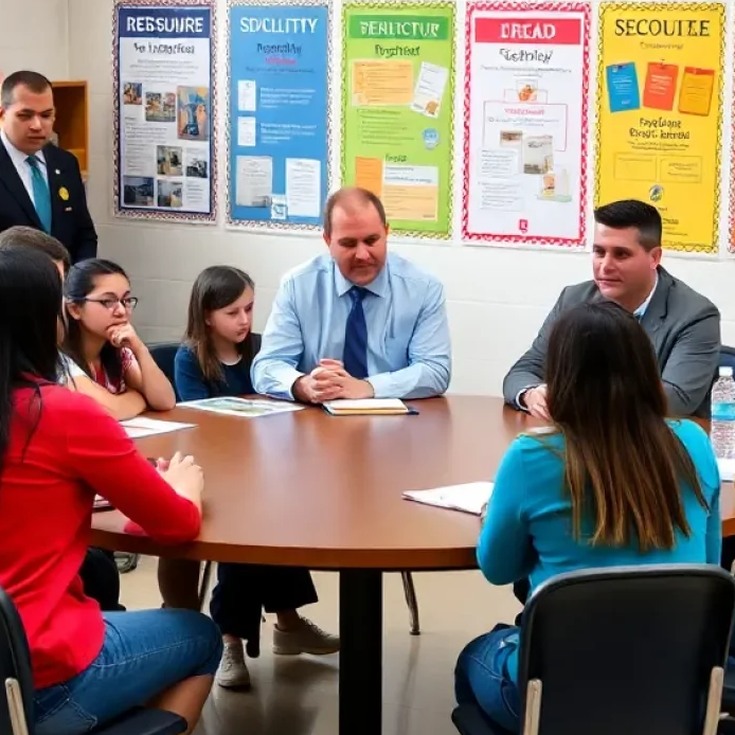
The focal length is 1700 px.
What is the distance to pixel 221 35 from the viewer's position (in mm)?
6757

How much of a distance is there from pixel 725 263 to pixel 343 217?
1831mm

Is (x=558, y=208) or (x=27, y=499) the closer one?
(x=27, y=499)

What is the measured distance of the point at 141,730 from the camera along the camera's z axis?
116 inches

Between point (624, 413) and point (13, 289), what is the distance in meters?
1.06

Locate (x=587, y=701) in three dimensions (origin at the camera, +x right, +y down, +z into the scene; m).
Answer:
(0.36, 0.55, 2.78)

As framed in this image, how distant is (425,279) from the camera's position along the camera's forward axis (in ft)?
15.5

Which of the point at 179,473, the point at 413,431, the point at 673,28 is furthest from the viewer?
the point at 673,28

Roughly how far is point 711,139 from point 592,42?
0.55 meters

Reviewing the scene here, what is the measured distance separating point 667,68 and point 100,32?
2448mm

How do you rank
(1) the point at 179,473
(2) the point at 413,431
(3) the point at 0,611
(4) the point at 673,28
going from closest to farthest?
(3) the point at 0,611
(1) the point at 179,473
(2) the point at 413,431
(4) the point at 673,28

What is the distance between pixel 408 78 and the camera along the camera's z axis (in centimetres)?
637

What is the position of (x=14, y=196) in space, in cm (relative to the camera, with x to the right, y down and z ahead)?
(-126, -61, 605)

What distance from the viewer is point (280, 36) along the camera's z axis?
6612 mm

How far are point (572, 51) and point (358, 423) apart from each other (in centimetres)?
236

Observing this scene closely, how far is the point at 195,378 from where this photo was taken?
15.3ft

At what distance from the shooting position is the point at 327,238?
4.71m

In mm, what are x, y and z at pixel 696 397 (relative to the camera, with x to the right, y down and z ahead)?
(825, 76, 4264)

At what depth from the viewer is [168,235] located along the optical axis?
698 cm

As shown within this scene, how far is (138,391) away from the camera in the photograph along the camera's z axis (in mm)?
4260

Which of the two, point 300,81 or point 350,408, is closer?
point 350,408

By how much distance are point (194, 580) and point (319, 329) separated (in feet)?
2.57

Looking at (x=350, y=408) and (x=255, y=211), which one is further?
(x=255, y=211)
